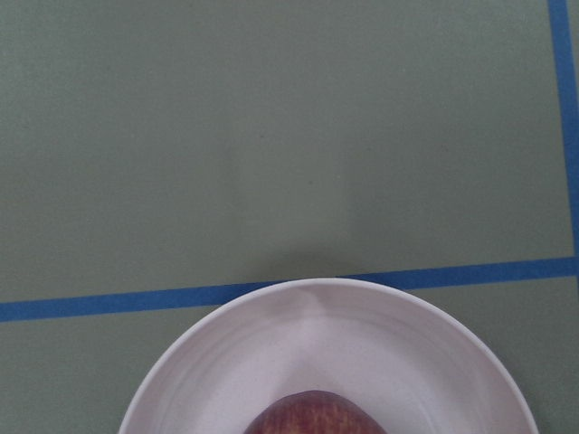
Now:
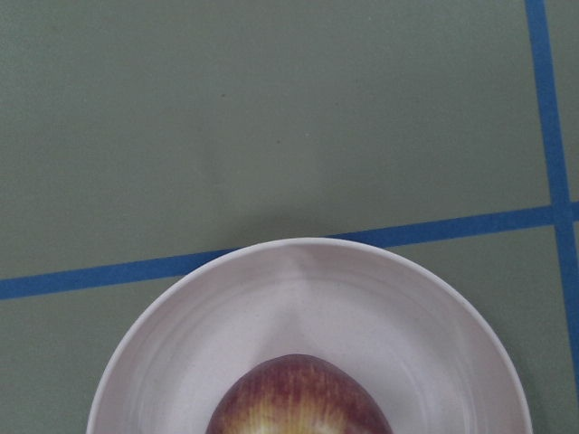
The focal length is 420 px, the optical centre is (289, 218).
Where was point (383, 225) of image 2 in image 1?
[407, 267]
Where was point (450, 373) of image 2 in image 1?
[469, 419]
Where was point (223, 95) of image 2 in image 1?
[260, 136]
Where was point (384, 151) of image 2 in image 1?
[412, 196]
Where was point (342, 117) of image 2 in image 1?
[372, 161]
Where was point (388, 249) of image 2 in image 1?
[411, 291]
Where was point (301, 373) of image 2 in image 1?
[325, 412]
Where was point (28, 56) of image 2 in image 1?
[81, 91]
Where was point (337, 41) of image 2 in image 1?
[371, 89]
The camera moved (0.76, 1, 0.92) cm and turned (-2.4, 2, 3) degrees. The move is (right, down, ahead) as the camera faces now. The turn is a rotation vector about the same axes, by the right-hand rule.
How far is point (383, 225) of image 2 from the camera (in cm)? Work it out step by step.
Match in image 1: (407, 267)
Lens distortion: small
Without the rotation = (407, 267) rotated by (2.4, -2, -3) degrees = (393, 243)
Shift in y = 243 - 225 = 18 px
Pixels from centre = 243 - 218 = 25 px
Depth = (focal length * move down - pixels from centre * move ahead) / shift = (420 * 1 - 25 * 0.92) / 18 = (420 - 23) / 18 = 397 / 18 = 22.1 cm
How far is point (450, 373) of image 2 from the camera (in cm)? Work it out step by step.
Match in image 1: (469, 419)
Lens distortion: small
Without the rotation = (469, 419) rotated by (2.4, -2, -3) degrees = (458, 386)
Shift in y = 386 - 373 = 13 px
Pixels from centre = 386 - 218 = 168 px
Depth = (focal length * move down - pixels from centre * move ahead) / shift = (420 * 1 - 168 * 0.92) / 13 = (420 - 154.56) / 13 = 265.44 / 13 = 20.4 cm
